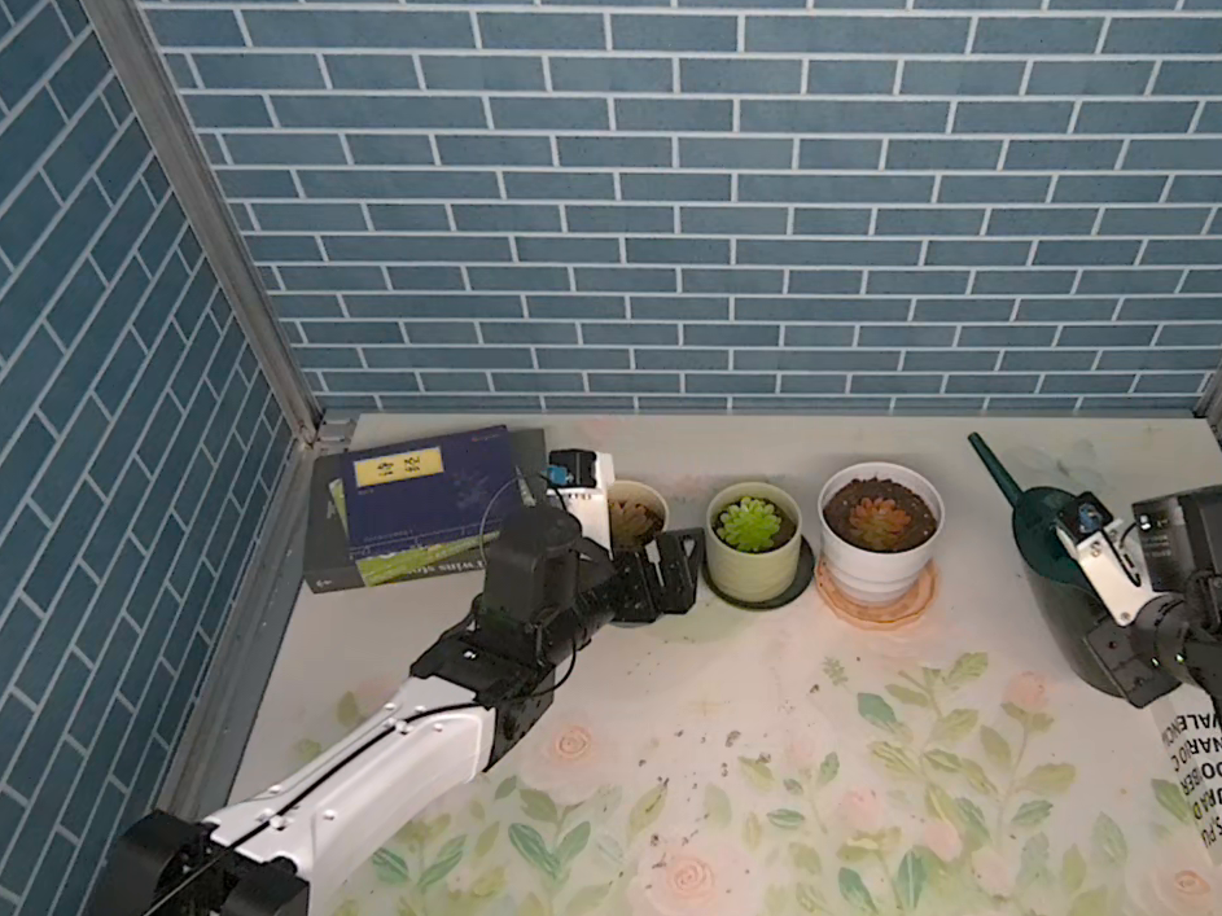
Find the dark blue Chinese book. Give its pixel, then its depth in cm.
(406, 495), 105.0 cm
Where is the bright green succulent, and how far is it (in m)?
(750, 522), 1.007 m
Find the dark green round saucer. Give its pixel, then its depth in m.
(805, 577), 1.061 m
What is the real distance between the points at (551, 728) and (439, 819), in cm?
13.0
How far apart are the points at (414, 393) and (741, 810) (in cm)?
69.3
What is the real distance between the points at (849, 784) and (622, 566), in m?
0.34
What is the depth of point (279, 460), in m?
1.23
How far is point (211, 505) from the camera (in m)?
1.05
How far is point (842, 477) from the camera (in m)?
1.02
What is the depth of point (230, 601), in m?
1.10
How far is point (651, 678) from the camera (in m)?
1.00
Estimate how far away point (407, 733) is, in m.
0.56
